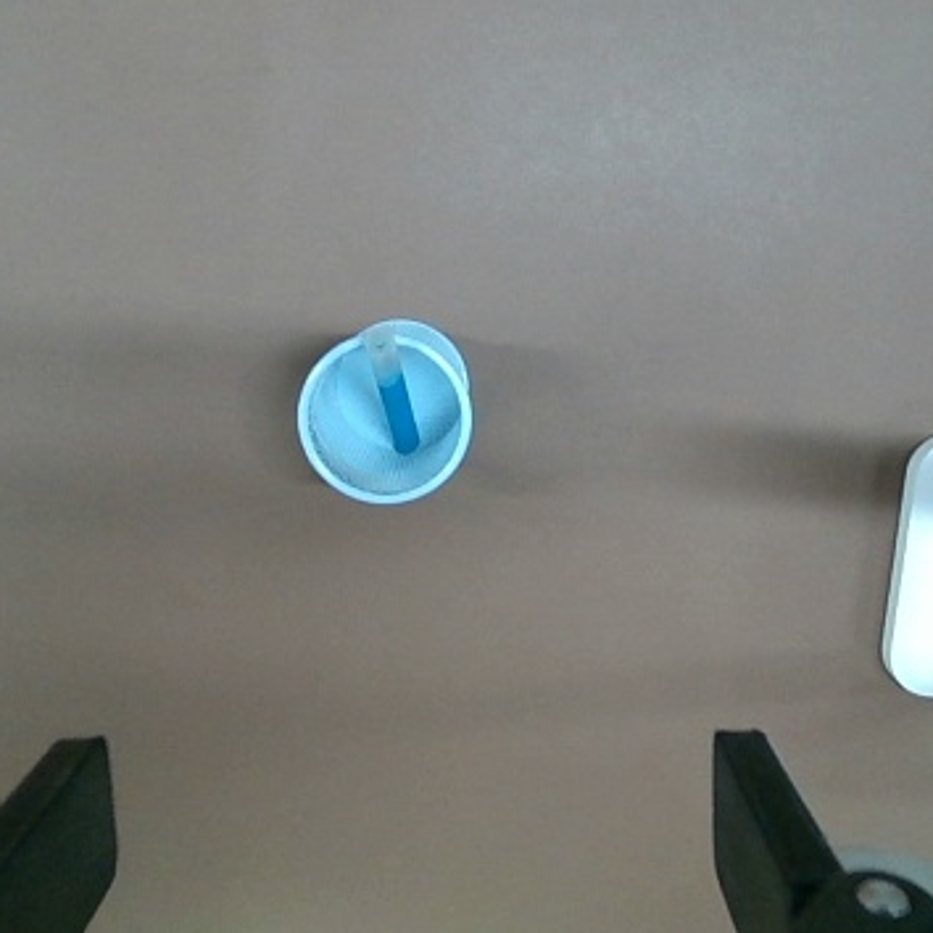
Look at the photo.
How far away is the marker at (399, 409) from the hand's fingertips?
A. 90.6 cm
B. 20.8 cm
C. 43.4 cm
C
Tell me which way, left or right, the TCP should go for the cup at (338, 433).
A. right
B. left
B
find the forward offset of the cup at (338, 433) from the fingertips along the tool axis
A. 42.3 cm
B. 24.9 cm
A
